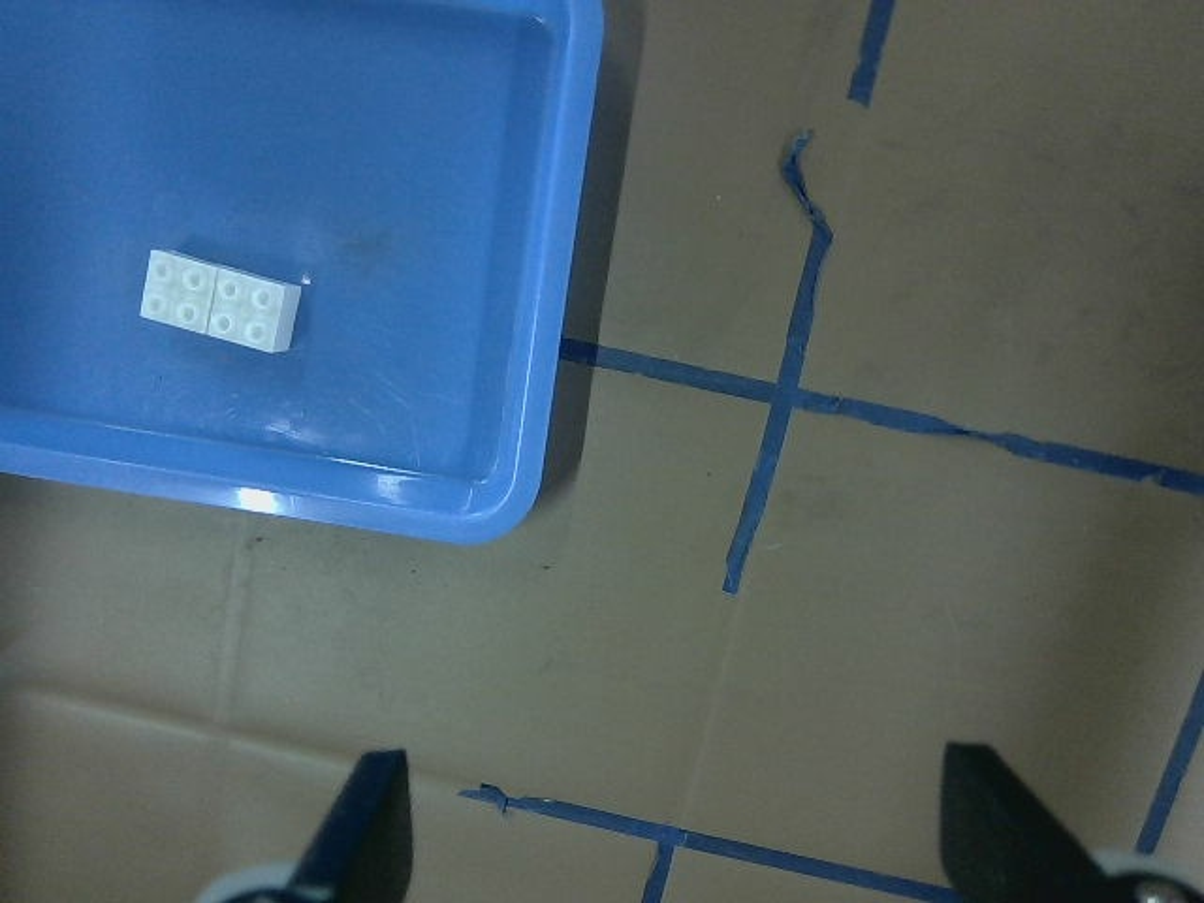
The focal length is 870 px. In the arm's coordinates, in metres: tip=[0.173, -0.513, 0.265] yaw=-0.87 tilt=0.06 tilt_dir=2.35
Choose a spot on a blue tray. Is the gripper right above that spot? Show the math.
Blue tray: pixel (379, 151)
Spot straight below the gripper: (662, 505)
Offset right in the image ≈ -0.129 m
Offset up in the image ≈ 0.171 m
Image right, in the arm's axes = (cos(yaw), sin(yaw)) = (cos(-0.87), sin(-0.87)) = (0.645, -0.764)
Image up, in the arm's axes = (-sin(yaw), cos(yaw)) = (0.764, 0.645)
Move = offset right · image right + offset up · image up = -0.129 · (0.645, -0.764) + 0.171 · (0.764, 0.645) = (0.047, 0.209) m
Target = tip + move = (0.173, -0.513) + (0.047, 0.209) = (0.220, -0.304) m
Length of the move = √(0.047² + 0.209²) = 0.214 m
Lined up (within 0.02 m)? 0.214 ≥ 0.02, so no
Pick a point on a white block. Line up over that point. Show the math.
White block: pixel (177, 292)
Spot straight below the gripper: (662, 505)
Offset right in the image ≈ -0.223 m
Offset up in the image ≈ 0.108 m
Image right, in the arm's axes = (cos(yaw), sin(yaw)) = (cos(-0.87), sin(-0.87)) = (0.645, -0.764)
Image up, in the arm's axes = (-sin(yaw), cos(yaw)) = (0.764, 0.645)
Move = offset right · image right + offset up · image up = -0.223 · (0.645, -0.764) + 0.108 · (0.764, 0.645) = (-0.061, 0.240) m
Target = tip + move = (0.173, -0.513) + (-0.061, 0.240) = (0.112, -0.273) m
Length of the move = √((-0.061)² + 0.240²) = 0.248 m
Lined up to begin with (within 0.02 m)? 0.248 ≥ 0.02, so no
